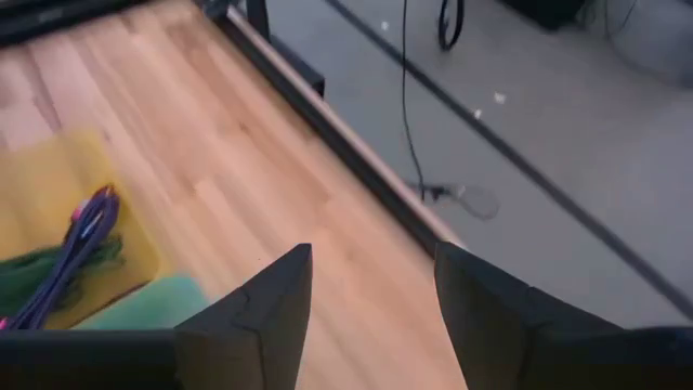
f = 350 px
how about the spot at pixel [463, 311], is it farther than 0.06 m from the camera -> Yes.
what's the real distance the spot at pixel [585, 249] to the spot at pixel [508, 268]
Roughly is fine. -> 0.3 m.
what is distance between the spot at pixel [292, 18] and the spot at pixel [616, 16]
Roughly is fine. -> 2.0 m.
